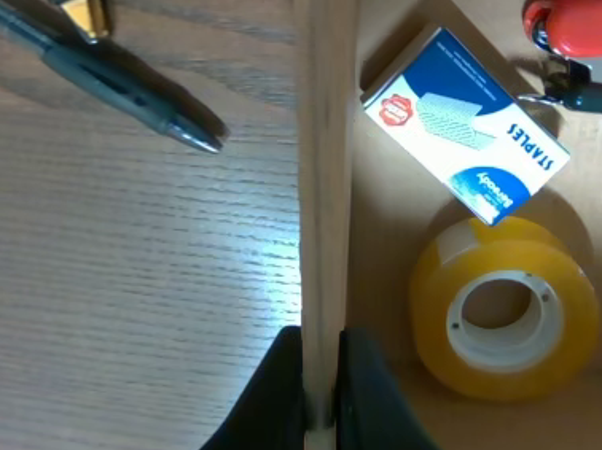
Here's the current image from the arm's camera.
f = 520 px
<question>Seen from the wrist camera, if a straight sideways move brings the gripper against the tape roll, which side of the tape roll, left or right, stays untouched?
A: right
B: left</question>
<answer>A</answer>
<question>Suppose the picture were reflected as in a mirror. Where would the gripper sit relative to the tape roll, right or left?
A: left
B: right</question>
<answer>B</answer>
